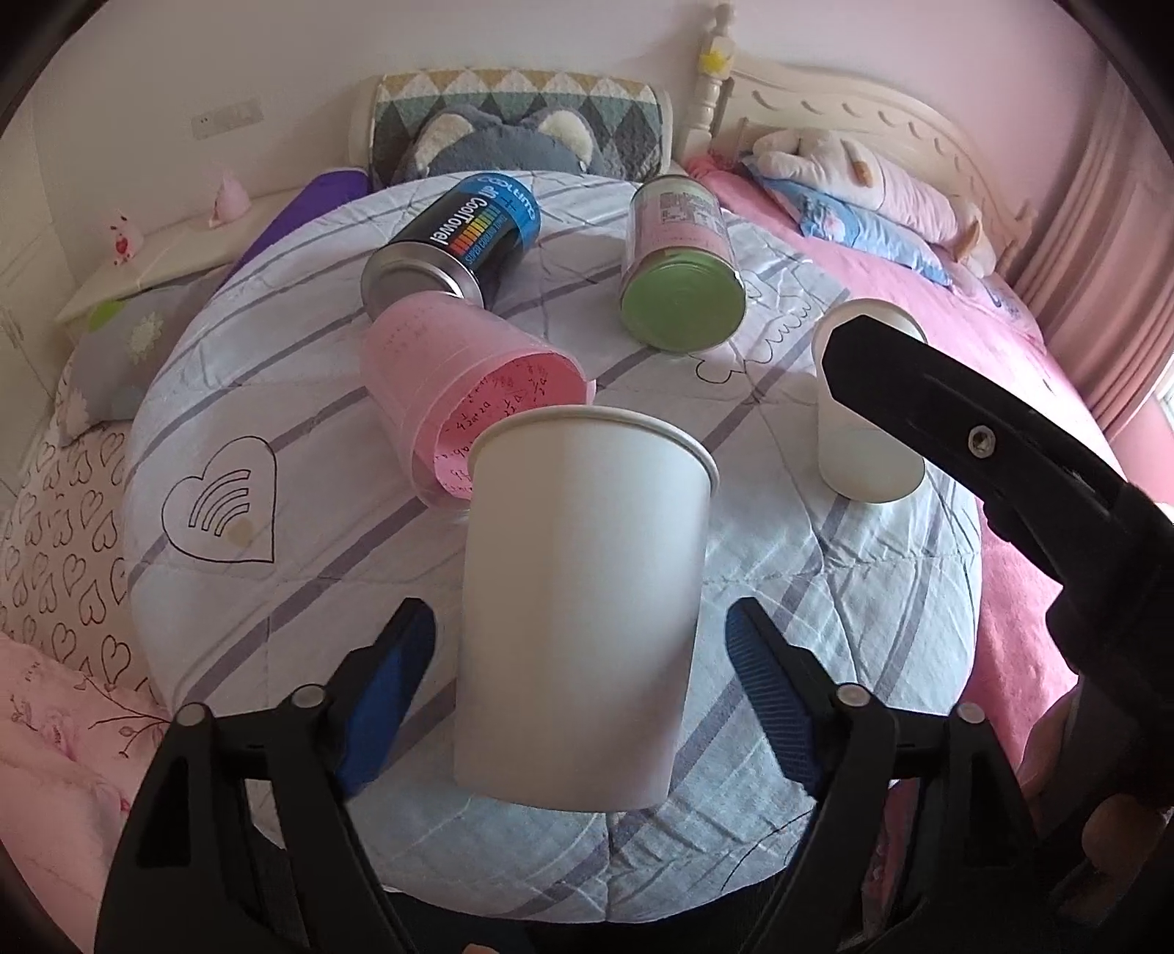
What's the minimum gripper opening that fits around the white paper cup seen at column 588, row 514, in centimeters? Reply in plain English.
I'd put it at 5.7 centimetres.
How far away from the viewer does the striped cloth sit, in centimeters? Reply in plain English.
About 18.1 centimetres from the camera.
How do the white paper cup seen at column 588, row 514 and the pink plastic cup seen at column 446, row 369 compare, which is closer to the camera? Reply in plain English.
The white paper cup, it seems.
